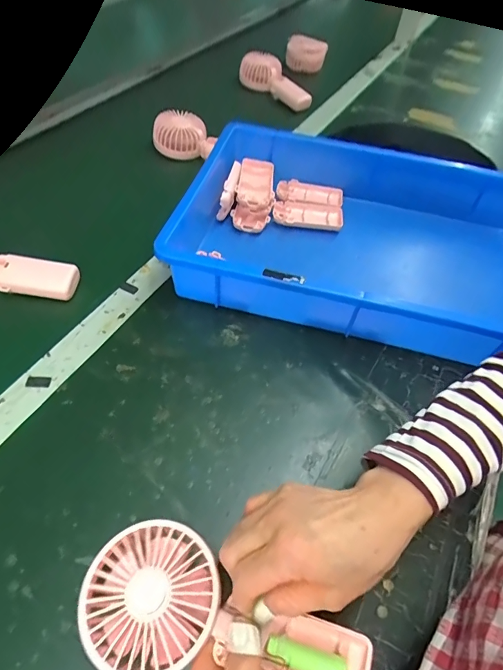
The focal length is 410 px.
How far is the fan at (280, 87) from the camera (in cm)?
85.0
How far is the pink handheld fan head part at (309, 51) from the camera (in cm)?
95.2
